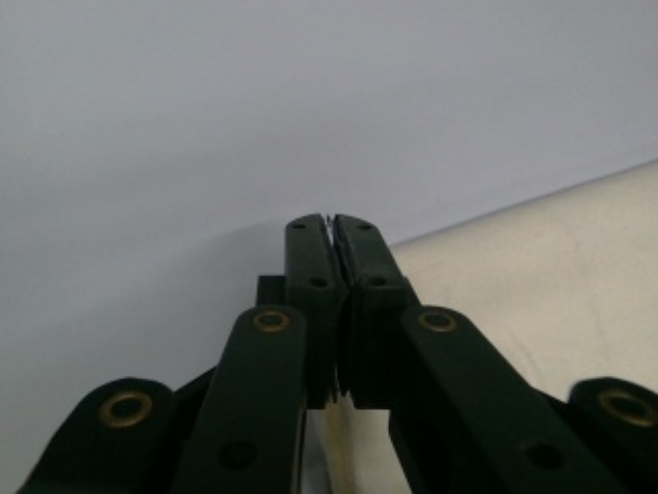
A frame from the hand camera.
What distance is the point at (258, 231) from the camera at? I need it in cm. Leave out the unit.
12

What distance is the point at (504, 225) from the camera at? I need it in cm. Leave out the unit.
14

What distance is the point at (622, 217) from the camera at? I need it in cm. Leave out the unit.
15

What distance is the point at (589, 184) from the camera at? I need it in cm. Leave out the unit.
15

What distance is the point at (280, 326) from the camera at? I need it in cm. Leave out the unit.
7

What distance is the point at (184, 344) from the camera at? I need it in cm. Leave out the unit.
11

